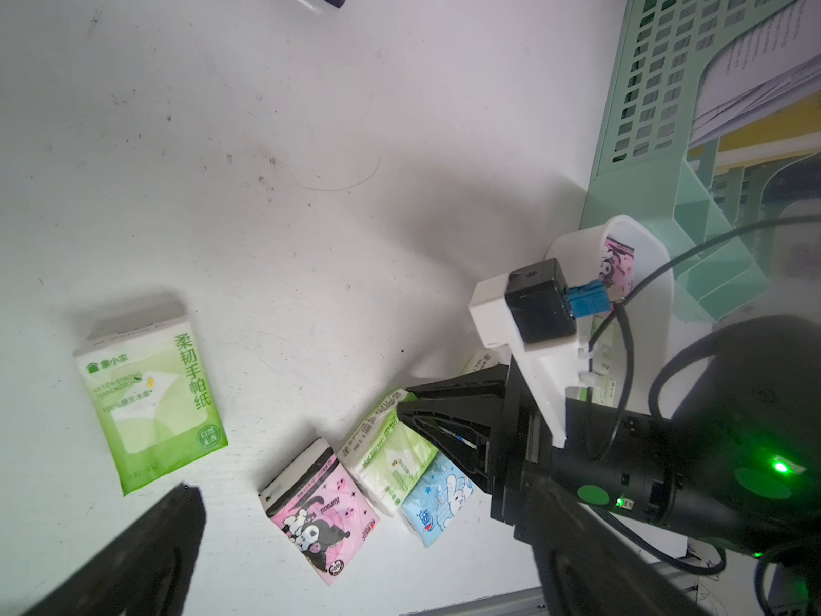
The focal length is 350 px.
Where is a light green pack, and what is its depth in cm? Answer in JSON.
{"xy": [142, 373], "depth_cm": 17.6}
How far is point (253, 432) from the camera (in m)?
0.23
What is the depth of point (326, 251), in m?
0.26
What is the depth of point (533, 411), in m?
0.22
